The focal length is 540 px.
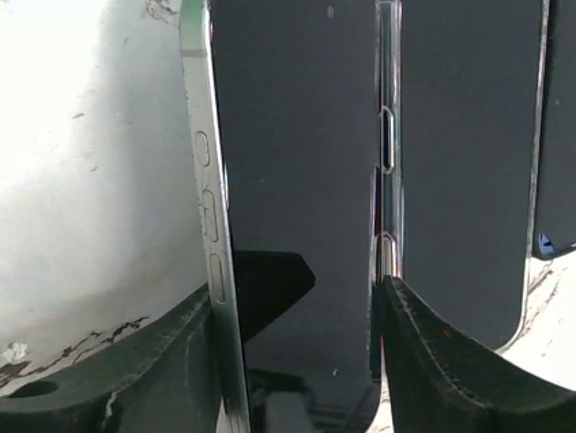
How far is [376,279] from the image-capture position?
146 mm

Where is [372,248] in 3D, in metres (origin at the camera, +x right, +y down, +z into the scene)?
(0.023, 0.009, 0.143)

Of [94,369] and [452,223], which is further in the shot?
[452,223]

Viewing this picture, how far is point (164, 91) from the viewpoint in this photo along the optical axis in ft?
0.435

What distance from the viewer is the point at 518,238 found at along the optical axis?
0.207 m

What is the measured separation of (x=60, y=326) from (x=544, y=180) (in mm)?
180

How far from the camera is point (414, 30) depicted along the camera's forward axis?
15.5cm

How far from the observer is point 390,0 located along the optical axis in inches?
5.88

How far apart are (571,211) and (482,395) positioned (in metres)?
0.188

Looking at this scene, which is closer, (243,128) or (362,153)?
(243,128)

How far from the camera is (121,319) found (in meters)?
0.141

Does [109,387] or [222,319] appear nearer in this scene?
[109,387]

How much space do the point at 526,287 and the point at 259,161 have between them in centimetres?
15.4

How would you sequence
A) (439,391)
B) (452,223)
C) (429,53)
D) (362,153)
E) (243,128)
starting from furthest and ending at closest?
(452,223) > (429,53) > (362,153) > (243,128) > (439,391)

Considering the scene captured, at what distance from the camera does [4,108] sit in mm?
116

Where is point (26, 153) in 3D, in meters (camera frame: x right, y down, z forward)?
(-0.057, -0.014, 0.121)

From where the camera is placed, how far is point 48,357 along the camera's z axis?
0.439ft

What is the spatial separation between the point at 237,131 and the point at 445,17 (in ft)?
0.287

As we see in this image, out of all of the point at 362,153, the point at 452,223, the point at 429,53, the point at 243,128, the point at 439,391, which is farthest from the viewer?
the point at 452,223

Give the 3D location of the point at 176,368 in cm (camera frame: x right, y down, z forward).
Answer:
(-2.0, 2.7, 9.6)

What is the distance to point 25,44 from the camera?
0.115m

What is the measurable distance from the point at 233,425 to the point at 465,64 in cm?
12.8

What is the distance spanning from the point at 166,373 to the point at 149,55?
7.6 centimetres
